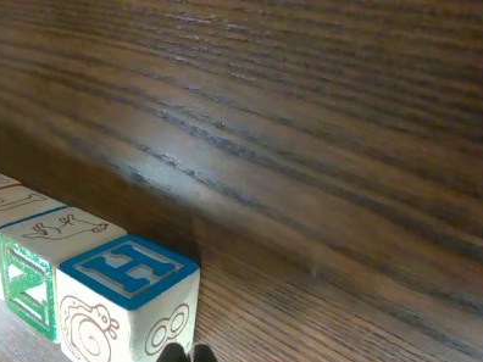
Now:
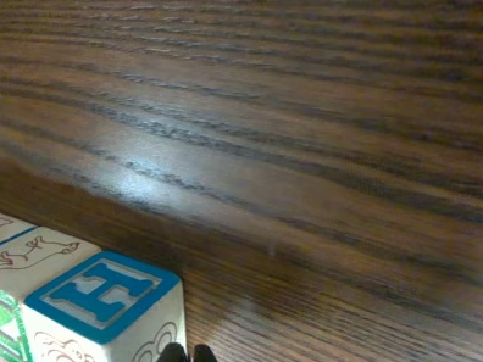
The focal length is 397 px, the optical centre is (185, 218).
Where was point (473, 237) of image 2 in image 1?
out of view
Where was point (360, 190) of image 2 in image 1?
[408, 229]
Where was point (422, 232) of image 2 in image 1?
[459, 273]
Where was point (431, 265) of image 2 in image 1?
[461, 303]
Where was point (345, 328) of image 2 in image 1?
[371, 349]
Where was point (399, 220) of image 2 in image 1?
[439, 260]
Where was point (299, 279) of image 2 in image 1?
[335, 299]
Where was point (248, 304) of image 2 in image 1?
[280, 315]
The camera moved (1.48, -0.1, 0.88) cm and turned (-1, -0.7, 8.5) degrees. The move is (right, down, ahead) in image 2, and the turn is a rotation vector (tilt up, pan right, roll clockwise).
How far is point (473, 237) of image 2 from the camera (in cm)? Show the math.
Same point in image 1: out of view, so can't triangulate
Depth by eye ≈ 6.3 cm
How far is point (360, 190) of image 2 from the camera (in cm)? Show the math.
Same point in image 1: (408, 229)
Lens distortion: small
Without the rotation = (408, 229) rotated by (1, 0.7, -8.5) degrees = (413, 188)
Disparity in x = 413 - 360 = 53 px
Pixels from centre = 413 - 185 = 228 px
Depth = (focal length · move right - pixels from centre · move ahead) / disparity = (397 · 1.48 - 228 · 0.88) / 53 = (587.56 - 200.64) / 53 = 386.92 / 53 = 7.3 cm
